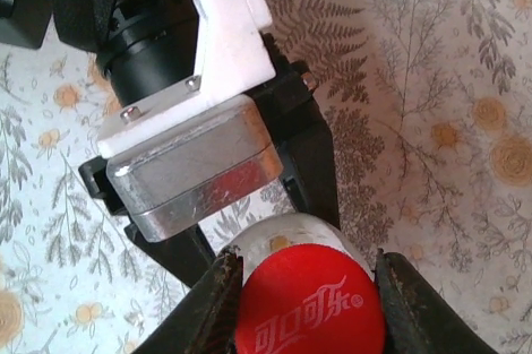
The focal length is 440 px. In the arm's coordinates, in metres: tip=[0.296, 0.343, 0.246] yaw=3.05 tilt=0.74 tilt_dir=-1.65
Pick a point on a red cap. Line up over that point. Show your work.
Red cap: pixel (309, 331)
Spot straight below the gripper: (307, 277)
Offset right in the picture ≈ 0.001 m
Offset up in the picture ≈ -0.009 m
Picture right, in the arm's axes = (cos(yaw), sin(yaw)) = (cos(3.05), sin(3.05)) = (-0.996, 0.091)
Picture up, in the arm's axes = (-sin(yaw), cos(yaw)) = (-0.091, -0.996)
Move = offset right * picture right + offset up * picture up = 0.001 * (-0.996, 0.091) + (-0.009) * (-0.091, -0.996) = (0.000, 0.009) m
Goal = tip + move = (0.296, 0.343) + (0.000, 0.009) = (0.296, 0.352) m
Length of the move = sqrt(0.000^2 + 0.009^2) = 0.009 m
Already lined up (within 0.02 m)? 0.009 < 0.02, so yes
